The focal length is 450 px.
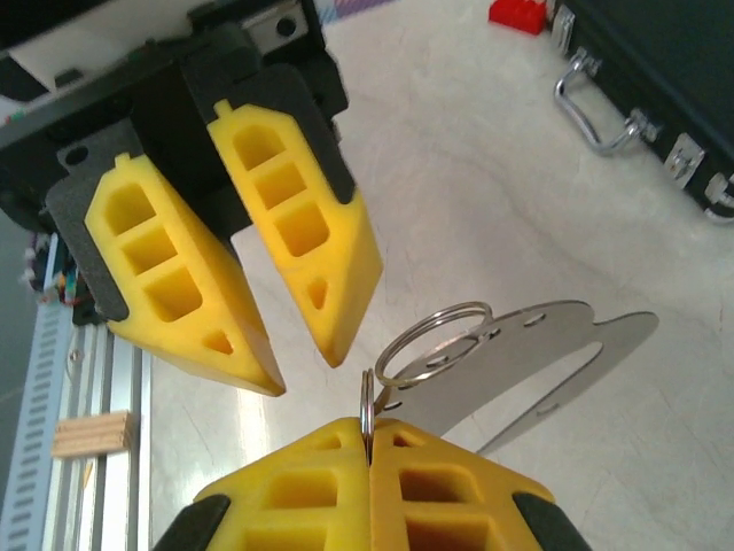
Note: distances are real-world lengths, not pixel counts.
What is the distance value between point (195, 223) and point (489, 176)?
359 mm

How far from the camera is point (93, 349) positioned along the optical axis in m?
0.422

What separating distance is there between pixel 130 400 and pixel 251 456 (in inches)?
5.32

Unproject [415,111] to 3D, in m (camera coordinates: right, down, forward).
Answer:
(0.058, -0.178, 0.485)

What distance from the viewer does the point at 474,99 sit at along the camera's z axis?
477mm

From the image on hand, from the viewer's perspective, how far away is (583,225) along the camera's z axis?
380 millimetres

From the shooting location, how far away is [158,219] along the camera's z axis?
0.338 feet

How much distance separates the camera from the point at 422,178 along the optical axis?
0.440m

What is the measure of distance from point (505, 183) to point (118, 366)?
39.3 cm

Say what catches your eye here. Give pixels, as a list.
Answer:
- keyring (367,400)

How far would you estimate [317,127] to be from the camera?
0.349 feet

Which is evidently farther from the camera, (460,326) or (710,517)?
(460,326)

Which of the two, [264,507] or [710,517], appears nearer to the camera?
[264,507]

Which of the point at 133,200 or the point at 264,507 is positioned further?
the point at 133,200

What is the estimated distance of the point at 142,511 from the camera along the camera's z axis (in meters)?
0.341

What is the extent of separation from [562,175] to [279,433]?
0.332 m

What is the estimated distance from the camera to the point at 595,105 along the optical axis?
437 millimetres

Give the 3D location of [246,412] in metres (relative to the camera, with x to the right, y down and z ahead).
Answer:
(-0.093, 0.109, 0.362)
